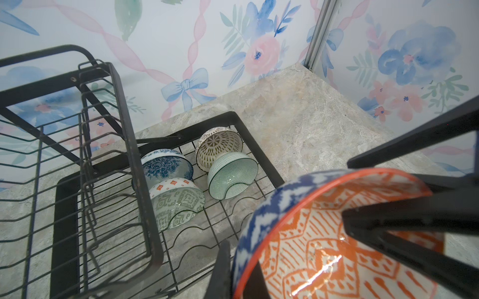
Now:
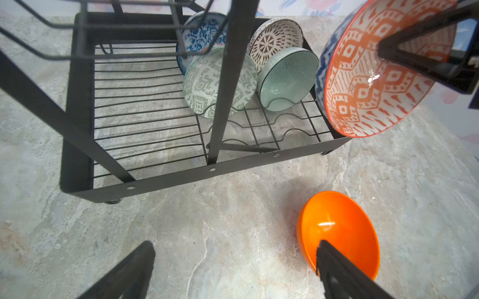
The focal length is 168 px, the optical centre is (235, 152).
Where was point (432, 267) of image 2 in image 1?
out of view
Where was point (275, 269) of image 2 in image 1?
out of view
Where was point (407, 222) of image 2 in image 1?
hidden
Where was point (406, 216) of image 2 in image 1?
hidden
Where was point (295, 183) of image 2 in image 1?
hidden
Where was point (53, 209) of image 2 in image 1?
out of view
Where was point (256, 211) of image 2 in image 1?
out of view
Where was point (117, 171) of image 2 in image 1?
out of view
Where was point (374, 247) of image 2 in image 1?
out of view
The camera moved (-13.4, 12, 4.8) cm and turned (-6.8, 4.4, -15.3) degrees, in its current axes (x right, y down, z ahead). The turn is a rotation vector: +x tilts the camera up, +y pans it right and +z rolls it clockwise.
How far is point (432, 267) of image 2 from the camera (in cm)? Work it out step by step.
In image 1: out of view, so can't triangulate
Estimated depth ≈ 28.9 cm
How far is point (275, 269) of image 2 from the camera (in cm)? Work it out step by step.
In image 1: out of view, so can't triangulate
Estimated depth ≈ 24.1 cm
